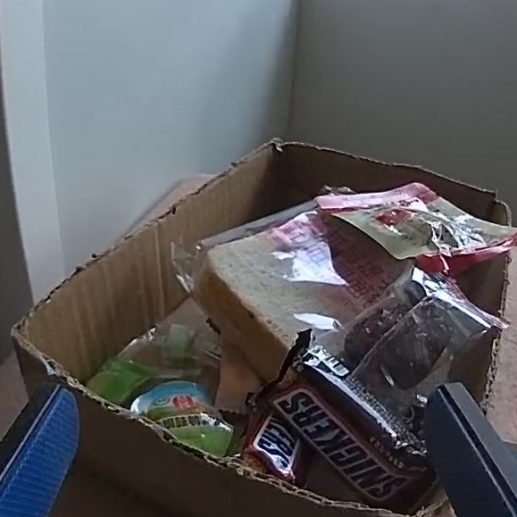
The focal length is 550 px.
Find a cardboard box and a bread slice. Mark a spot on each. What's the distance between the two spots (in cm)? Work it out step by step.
Cardboard box: at (110, 300), depth: about 24.7 cm
Bread slice: at (313, 272), depth: about 25.9 cm
Gap in the image plane: about 9.5 cm
Depth gap = 25.9 - 24.7 = 1.2 cm
Total distance = sqrt(gap in the image plane^2 + depth gap^2) = sqrt(9.5^2 + 1.2^2) = 9.6 cm
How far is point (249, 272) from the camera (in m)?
0.26
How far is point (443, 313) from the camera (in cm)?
20.4
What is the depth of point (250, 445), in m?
0.18
